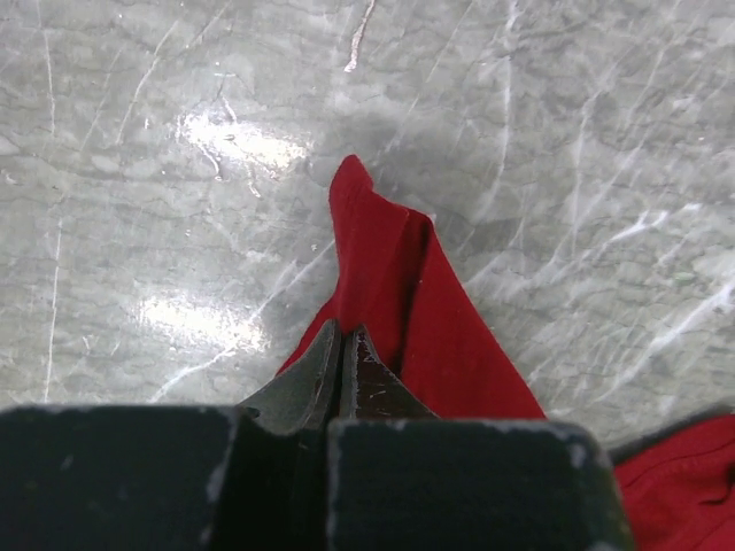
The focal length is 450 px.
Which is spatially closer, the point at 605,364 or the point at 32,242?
the point at 32,242

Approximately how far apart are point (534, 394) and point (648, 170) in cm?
10.9

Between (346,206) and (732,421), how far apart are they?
215 millimetres

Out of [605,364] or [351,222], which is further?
[605,364]

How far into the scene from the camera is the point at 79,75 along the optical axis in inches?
6.40

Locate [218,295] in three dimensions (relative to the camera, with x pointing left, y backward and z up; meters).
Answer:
(0.060, -0.185, -0.007)

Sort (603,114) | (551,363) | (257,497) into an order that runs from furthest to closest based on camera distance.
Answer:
1. (551,363)
2. (603,114)
3. (257,497)

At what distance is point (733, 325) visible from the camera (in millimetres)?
208

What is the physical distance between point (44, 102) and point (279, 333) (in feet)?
0.404

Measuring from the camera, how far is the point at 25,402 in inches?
7.40

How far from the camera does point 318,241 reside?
18.3cm

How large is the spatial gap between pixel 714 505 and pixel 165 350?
27.7 cm

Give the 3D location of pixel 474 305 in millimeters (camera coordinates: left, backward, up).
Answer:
(-47, -195, -12)

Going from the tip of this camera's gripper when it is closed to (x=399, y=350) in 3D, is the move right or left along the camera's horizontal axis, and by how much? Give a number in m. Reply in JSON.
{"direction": "right", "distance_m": 0.020}

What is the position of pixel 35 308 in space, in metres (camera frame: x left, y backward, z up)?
(0.134, -0.180, -0.012)

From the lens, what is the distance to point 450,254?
0.620 ft

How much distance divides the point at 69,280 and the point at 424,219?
145mm

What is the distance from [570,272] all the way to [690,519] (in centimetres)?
14.9

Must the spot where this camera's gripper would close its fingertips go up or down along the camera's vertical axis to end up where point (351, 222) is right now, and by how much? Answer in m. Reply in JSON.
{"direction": "up", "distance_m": 0.039}

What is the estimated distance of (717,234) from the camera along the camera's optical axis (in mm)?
197

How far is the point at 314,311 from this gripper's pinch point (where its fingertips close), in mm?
44

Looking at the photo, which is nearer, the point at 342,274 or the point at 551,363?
the point at 342,274

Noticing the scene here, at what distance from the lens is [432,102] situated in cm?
17.5

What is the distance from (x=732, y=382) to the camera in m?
0.215

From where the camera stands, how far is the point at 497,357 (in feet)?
0.649

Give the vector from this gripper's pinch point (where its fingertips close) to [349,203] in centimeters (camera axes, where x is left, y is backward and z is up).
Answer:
(0.0, -2.4, 4.6)

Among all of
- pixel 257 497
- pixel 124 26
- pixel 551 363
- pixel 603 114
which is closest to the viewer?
pixel 257 497
